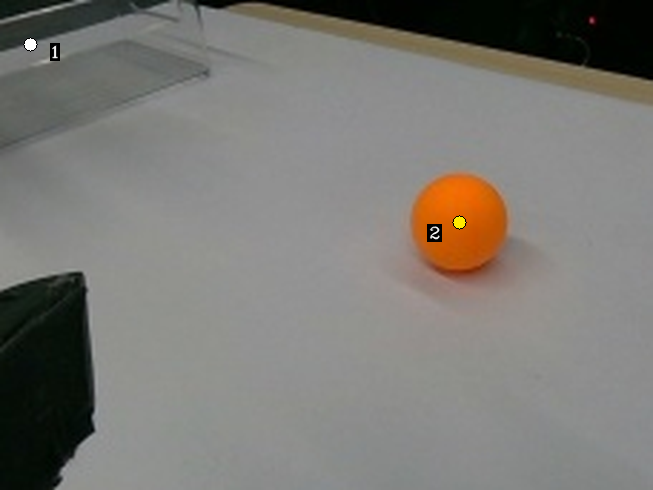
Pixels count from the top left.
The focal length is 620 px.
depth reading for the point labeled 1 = 39 cm.
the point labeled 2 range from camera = 25 cm.
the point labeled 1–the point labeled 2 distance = 30 cm.
